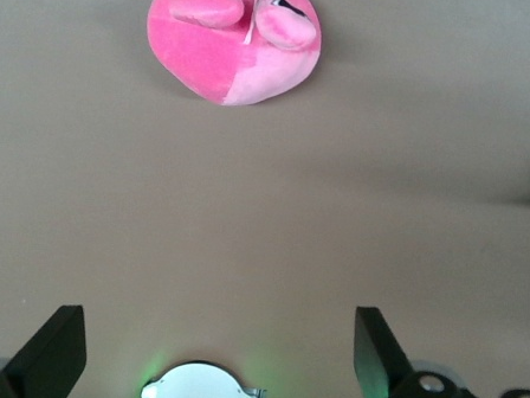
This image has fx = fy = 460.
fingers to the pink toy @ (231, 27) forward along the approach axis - 10.2 inches
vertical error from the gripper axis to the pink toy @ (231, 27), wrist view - up: 6.3 inches
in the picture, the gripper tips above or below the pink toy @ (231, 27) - below
